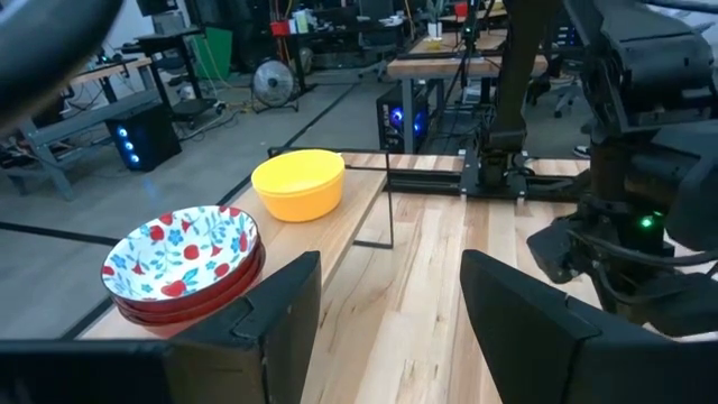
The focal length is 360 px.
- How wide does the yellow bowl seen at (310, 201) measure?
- For the yellow bowl seen at (310, 201), the width is 4.0 in.
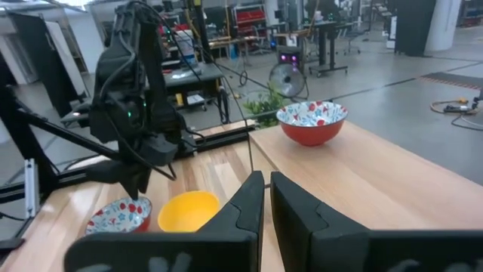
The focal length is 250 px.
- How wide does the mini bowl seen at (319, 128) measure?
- For the mini bowl seen at (319, 128), the width is 3.9 in.
